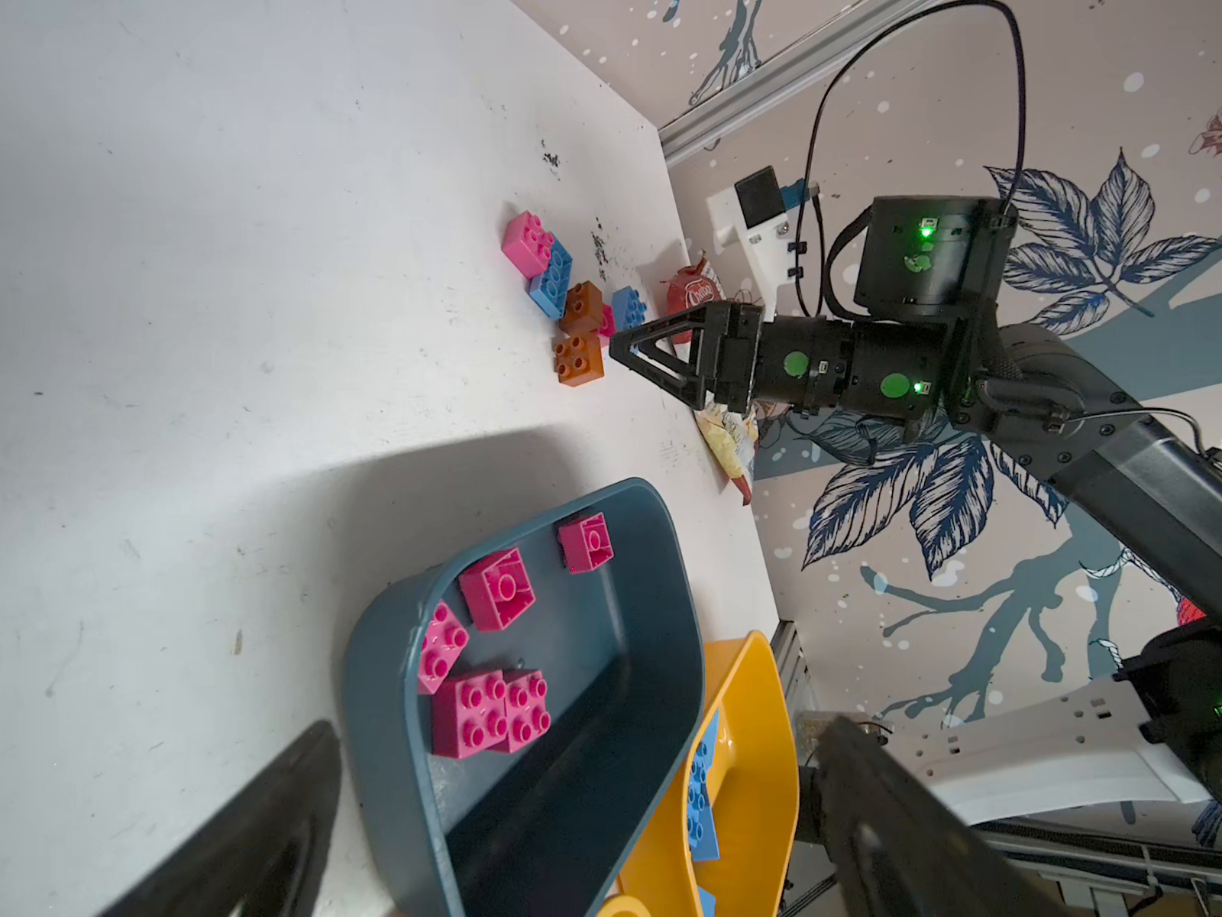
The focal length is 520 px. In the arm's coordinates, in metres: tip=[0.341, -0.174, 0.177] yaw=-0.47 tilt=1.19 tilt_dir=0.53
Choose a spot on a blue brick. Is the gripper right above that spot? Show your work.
Blue brick: at (547, 288)
Going straight down, the gripper lands at: (200, 728)
Offset right in the picture ≈ 0.158 m
Offset up in the picture ≈ 0.282 m
Picture right, in the arm's axes = (cos(yaw), sin(yaw)) = (cos(-0.47), sin(-0.47)) = (0.892, -0.453)
Picture up, in the arm's axes = (-sin(yaw), cos(yaw)) = (0.453, 0.892)
Move = offset right × picture right + offset up × picture up = 0.158 × (0.892, -0.453) + 0.282 × (0.453, 0.892) = (0.269, 0.180) m
Goal = tip + move = (0.341, -0.174) + (0.269, 0.180) = (0.610, 0.006) m
Length of the move = √(0.269² + 0.180²) = 0.324 m
Lined up (within 0.02 m)? 0.324 ≥ 0.02, so no
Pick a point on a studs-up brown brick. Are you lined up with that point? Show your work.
Studs-up brown brick: at (583, 316)
Going straight down, the gripper lands at: (200, 728)
Offset right in the picture ≈ 0.188 m
Offset up in the picture ≈ 0.270 m
Picture right, in the arm's axes = (cos(yaw), sin(yaw)) = (cos(-0.47), sin(-0.47)) = (0.892, -0.453)
Picture up, in the arm's axes = (-sin(yaw), cos(yaw)) = (0.453, 0.892)
Move = offset right × picture right + offset up × picture up = 0.188 × (0.892, -0.453) + 0.270 × (0.453, 0.892) = (0.290, 0.156) m
Goal = tip + move = (0.341, -0.174) + (0.290, 0.156) = (0.631, -0.018) m
Length of the move = √(0.290² + 0.156²) = 0.329 m
Lined up (within 0.02 m)? 0.329 ≥ 0.02, so no
